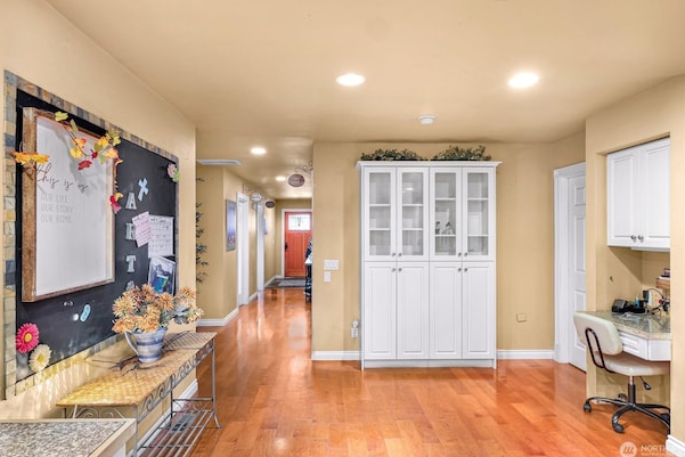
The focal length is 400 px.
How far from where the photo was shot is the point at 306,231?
12141 millimetres

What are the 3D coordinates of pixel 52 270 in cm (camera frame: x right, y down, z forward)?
(-127, 18, 173)

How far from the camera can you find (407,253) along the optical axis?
4.34 m

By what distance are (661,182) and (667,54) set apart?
95cm

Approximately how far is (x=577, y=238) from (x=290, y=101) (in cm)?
343

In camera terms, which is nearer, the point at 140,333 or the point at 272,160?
the point at 140,333

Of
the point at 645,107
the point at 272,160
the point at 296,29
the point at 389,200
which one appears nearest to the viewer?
the point at 296,29

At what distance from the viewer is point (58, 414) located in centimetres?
184

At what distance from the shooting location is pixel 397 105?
10.5 feet

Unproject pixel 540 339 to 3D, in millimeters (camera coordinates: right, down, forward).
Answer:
(2335, 1302, 4709)

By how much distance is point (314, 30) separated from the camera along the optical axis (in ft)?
6.55

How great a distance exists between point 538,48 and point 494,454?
253 cm

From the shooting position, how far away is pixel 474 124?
151 inches

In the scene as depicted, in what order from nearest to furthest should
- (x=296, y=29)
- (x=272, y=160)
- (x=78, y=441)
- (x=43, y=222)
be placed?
1. (x=78, y=441)
2. (x=43, y=222)
3. (x=296, y=29)
4. (x=272, y=160)

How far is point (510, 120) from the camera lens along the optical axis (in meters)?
3.69

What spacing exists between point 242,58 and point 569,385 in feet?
13.3

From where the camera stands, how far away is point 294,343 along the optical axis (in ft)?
17.4

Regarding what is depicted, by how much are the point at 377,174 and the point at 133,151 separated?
2.49 meters

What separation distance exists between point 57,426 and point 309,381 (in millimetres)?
2801

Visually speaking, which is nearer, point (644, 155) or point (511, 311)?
point (644, 155)

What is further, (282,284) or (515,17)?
(282,284)

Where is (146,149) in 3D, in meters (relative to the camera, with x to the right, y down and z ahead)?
(-1.35, -0.54, 2.72)

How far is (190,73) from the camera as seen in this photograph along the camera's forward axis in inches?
99.6
